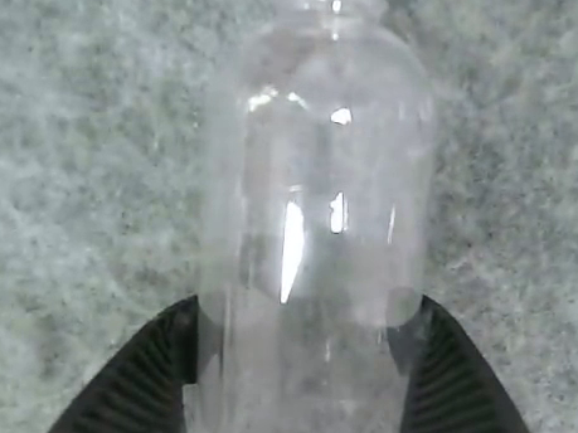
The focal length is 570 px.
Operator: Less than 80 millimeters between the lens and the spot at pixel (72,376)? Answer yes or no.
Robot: no
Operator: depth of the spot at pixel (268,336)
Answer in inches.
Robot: 4.6 inches
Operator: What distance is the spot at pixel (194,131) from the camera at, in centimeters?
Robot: 11.8 centimeters
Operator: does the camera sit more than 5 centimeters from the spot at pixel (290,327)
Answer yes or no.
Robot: yes
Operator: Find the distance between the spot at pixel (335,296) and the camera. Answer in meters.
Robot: 0.117 meters
